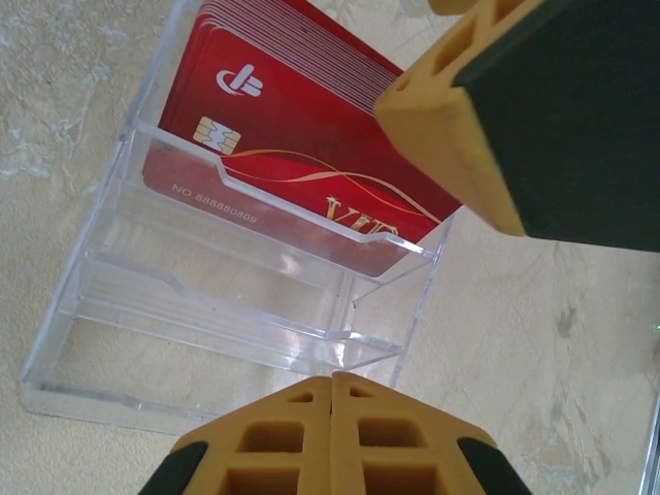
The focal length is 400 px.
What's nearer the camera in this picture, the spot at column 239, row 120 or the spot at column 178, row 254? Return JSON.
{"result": "spot at column 239, row 120"}
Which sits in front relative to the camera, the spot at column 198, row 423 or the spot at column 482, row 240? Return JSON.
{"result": "spot at column 198, row 423"}
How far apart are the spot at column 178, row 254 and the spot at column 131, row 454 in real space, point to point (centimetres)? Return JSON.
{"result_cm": 7}
